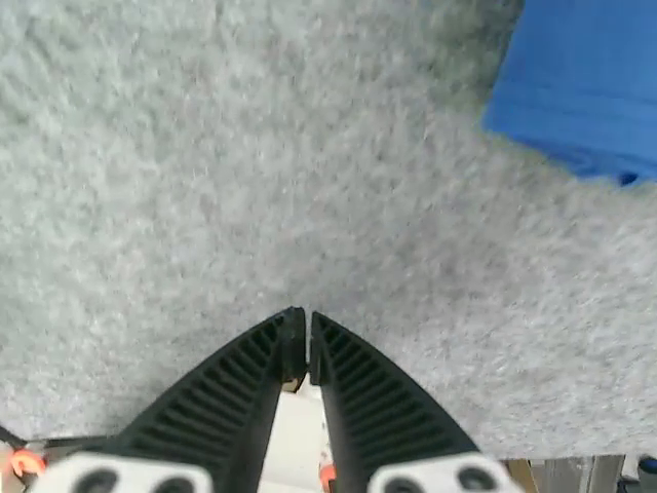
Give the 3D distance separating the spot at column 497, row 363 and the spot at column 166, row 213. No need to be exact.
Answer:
Approx. 18 cm
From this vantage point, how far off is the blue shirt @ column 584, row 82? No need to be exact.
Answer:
Approx. 14 cm
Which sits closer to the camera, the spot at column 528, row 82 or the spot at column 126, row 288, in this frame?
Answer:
The spot at column 528, row 82
